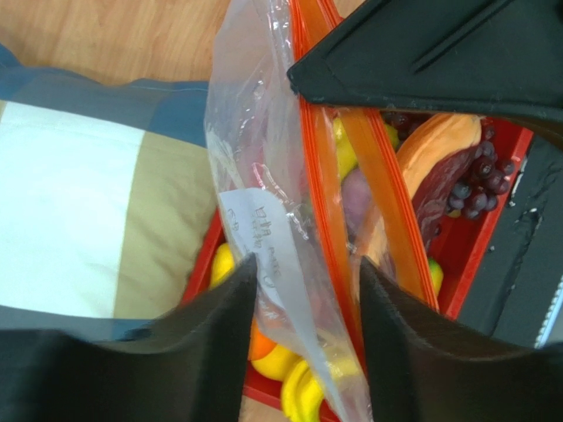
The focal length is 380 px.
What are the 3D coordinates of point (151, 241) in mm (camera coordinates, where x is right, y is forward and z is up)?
(-132, 400, -32)

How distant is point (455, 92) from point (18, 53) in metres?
0.627

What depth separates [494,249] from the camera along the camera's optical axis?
471 millimetres

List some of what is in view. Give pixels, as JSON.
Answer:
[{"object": "crinkly clear plastic zip-top bag", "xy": [255, 140]}]

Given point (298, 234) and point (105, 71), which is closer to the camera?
point (298, 234)

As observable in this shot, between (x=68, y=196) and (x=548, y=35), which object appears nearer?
(x=548, y=35)

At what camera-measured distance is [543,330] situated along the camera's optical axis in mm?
463

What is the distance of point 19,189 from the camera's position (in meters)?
0.383

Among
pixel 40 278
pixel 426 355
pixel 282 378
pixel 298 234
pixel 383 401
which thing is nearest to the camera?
pixel 426 355

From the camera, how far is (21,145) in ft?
1.271

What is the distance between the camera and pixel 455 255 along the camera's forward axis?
0.434 m

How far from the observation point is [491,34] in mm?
105

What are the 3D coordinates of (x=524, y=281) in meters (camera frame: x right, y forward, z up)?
(0.314, 0.465, -0.091)

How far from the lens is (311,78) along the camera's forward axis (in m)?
0.116

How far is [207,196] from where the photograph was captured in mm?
424

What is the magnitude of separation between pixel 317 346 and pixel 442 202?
10.01 inches

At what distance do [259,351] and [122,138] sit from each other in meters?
0.258

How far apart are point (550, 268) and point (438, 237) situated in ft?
0.498
